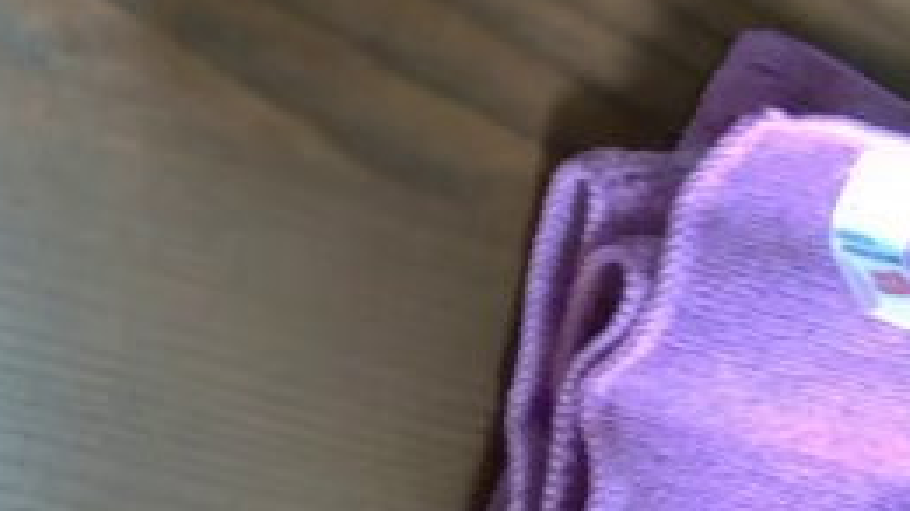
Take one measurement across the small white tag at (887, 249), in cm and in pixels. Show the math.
True span ≈ 3.5 cm
Edges: (883, 151), (890, 322)
Apparent span = sqrt((890 - 883)^2 + (322 - 151)^2) = 171 px
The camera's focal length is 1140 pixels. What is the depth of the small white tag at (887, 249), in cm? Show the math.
Distance from the camera = focal length * true span / apparent span = 1140 * 3.5 / 171 = 23.3 cm
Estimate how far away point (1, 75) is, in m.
0.206
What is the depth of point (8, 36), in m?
0.205
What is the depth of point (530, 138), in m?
0.243
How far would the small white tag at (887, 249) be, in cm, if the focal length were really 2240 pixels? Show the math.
Distance from the camera = focal length * true span / apparent span = 2240 * 3.5 / 171 = 45.8 cm
